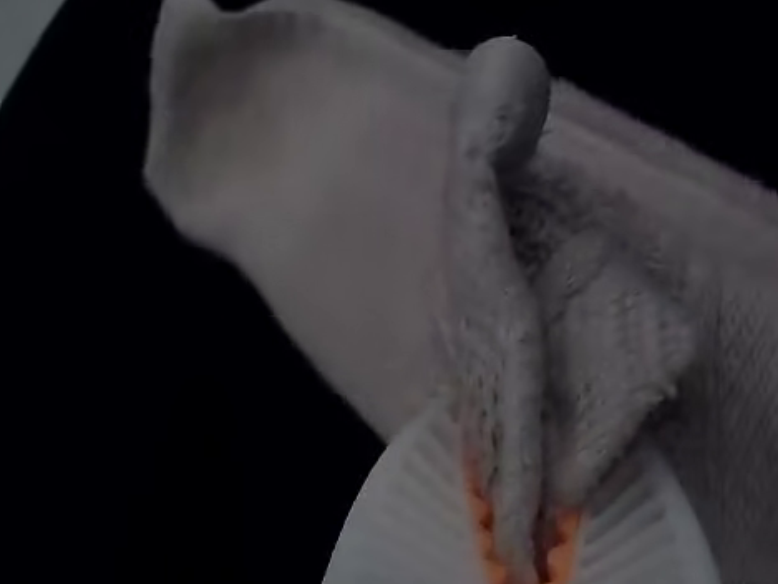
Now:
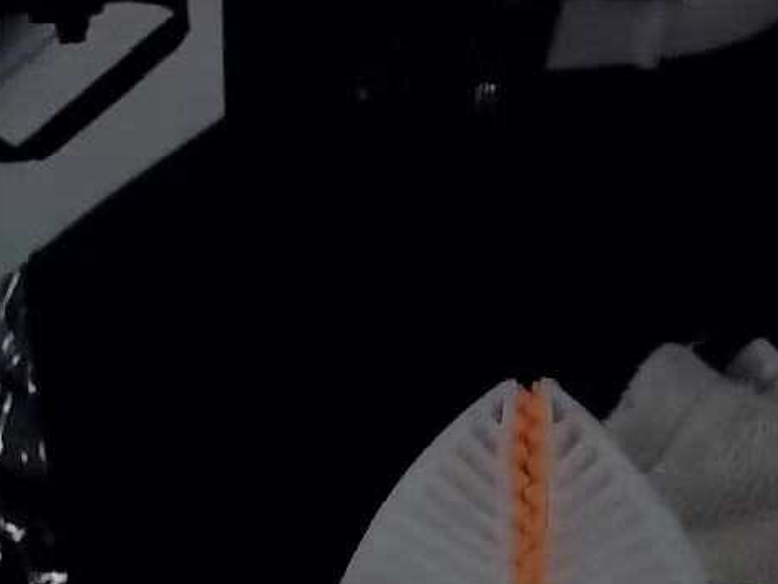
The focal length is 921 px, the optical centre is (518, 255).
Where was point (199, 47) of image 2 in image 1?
out of view
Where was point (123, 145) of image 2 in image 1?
out of view
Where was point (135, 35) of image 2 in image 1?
out of view
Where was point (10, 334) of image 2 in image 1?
out of view
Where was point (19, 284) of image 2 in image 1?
out of view
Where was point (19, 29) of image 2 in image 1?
out of view
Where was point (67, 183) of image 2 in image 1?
out of view
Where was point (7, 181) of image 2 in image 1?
out of view
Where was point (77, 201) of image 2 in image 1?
out of view
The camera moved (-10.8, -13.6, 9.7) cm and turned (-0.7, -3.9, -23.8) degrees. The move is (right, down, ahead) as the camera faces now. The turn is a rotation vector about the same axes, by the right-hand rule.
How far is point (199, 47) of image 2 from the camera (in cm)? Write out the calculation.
Same point in image 1: out of view, so can't triangulate
Depth by eye ≈ 44.9 cm
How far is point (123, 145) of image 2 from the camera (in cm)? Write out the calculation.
Same point in image 1: out of view, so can't triangulate
Depth by eye ≈ 42.9 cm
